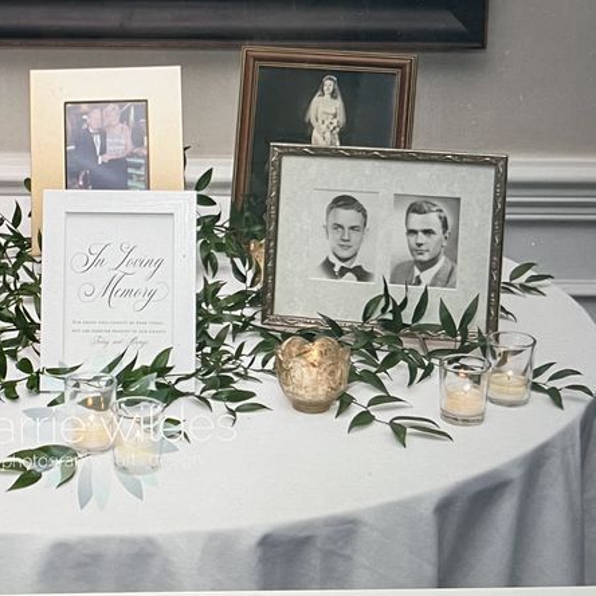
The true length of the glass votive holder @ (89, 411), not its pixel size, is 0.07 m.
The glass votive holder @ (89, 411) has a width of 0.04 m.
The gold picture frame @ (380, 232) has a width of 0.24 m.
